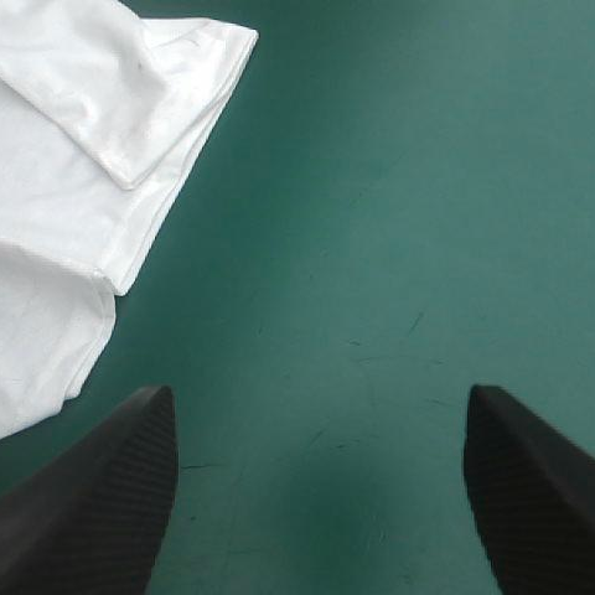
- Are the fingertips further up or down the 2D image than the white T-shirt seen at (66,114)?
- down
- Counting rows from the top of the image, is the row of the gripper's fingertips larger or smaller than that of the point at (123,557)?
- smaller
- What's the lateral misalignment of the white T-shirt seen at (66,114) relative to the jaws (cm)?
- 15.7 cm to the left
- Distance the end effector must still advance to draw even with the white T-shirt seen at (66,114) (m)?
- 0.299 m
